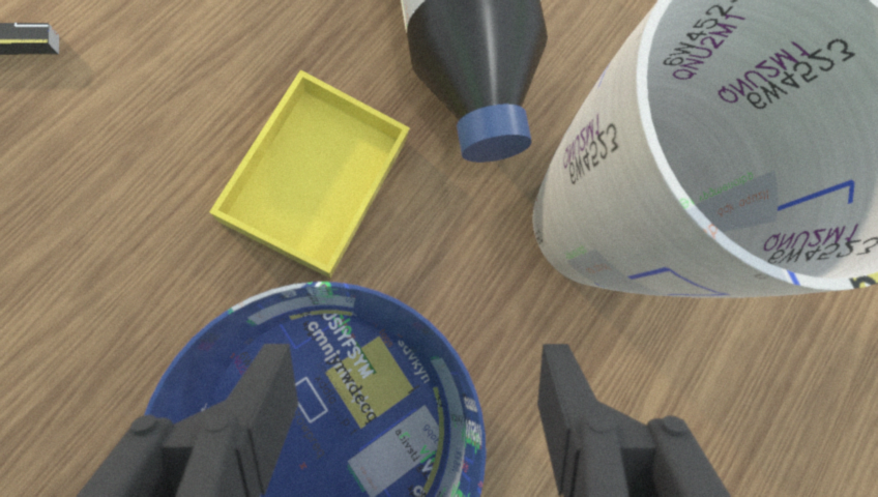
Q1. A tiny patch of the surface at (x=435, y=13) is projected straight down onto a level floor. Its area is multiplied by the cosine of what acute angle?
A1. around 48°

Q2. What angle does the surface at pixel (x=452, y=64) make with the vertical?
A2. around 34°

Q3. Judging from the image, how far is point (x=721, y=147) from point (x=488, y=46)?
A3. around 4.1 inches

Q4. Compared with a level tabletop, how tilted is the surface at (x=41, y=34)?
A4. around 1°

